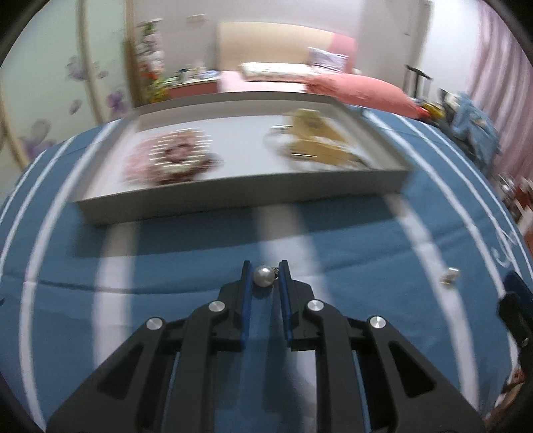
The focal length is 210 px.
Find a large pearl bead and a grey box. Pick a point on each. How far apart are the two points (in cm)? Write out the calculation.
Large pearl bead: at (263, 274), depth ≈ 11.5 cm
Grey box: at (247, 181), depth ≈ 13.4 cm
Difference in the image plane ≈ 5.8 cm
Depth difference = 13.4 − 11.5 = 1.9 cm
Total distance = √(difference in the image plane² + depth difference²) = √(5.8² + 1.9²) = 6.1 cm
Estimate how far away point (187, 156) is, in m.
0.178
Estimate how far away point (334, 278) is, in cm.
12.4
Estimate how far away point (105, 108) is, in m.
0.997
